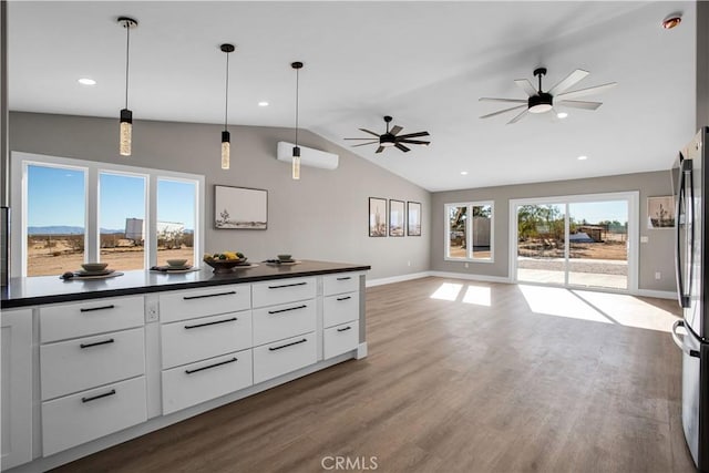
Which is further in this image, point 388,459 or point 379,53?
point 379,53

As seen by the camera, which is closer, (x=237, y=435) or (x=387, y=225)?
(x=237, y=435)

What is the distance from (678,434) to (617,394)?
522mm

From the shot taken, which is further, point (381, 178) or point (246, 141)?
point (381, 178)

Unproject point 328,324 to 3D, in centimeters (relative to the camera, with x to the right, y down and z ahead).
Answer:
(-23, 77, 306)

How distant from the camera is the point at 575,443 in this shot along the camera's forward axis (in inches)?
79.6

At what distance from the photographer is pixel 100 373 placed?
186 centimetres

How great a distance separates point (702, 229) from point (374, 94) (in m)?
3.63

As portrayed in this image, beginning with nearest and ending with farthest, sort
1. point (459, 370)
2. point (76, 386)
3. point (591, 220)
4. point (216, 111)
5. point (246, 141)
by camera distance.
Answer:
1. point (76, 386)
2. point (459, 370)
3. point (216, 111)
4. point (246, 141)
5. point (591, 220)

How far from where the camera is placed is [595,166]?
6633 mm

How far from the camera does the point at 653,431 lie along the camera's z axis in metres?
2.14

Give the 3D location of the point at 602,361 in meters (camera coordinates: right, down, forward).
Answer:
(2.36, 1.19, 3.31)

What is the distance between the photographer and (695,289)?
186cm

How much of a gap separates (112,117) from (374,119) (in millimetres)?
3585

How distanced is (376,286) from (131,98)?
5691 millimetres

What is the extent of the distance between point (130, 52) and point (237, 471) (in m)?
3.11

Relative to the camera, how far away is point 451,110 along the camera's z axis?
501 cm

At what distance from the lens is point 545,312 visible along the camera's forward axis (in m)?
5.27

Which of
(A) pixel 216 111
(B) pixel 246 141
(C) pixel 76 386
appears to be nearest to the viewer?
(C) pixel 76 386

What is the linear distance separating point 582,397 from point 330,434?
1.91 metres

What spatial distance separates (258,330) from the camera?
8.36ft

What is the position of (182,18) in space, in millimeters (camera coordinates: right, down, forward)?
(-1217, -1542, 2457)

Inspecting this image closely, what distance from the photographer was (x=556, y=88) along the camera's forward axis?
3.34 meters
